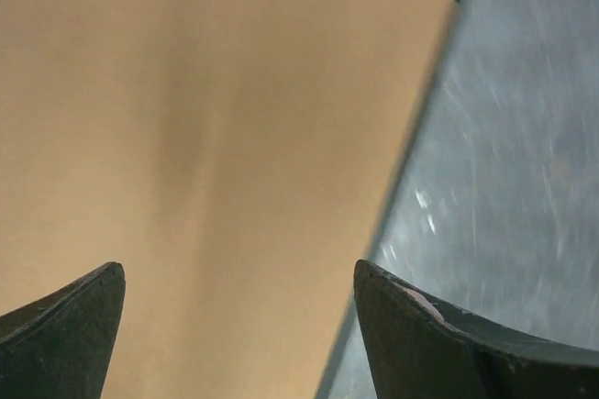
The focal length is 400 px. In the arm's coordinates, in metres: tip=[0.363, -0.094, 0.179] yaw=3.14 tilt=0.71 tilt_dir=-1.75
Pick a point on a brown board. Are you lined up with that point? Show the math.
Brown board: at (188, 126)
Spot straight below the gripper: (208, 205)
Error right in the picture ≈ -0.013 m
Error up in the picture ≈ 0.062 m
Picture right, in the arm's axes = (cos(yaw), sin(yaw)) = (cos(3.14), sin(3.14)) = (-1.000, 0.002)
Picture up, in the arm's axes = (-sin(yaw), cos(yaw)) = (-0.002, -1.000)
Move = error right × picture right + error up × picture up = -0.013 × (-1.000, 0.002) + 0.062 × (-0.002, -1.000) = (0.013, -0.062) m
New position = tip + move = (0.363, -0.094) + (0.013, -0.062) = (0.376, -0.156) m
Distance to move = √(0.013² + (-0.062)²) = 0.063 m
Lined up (within 0.02 m)? 0.063 ≥ 0.02, so no
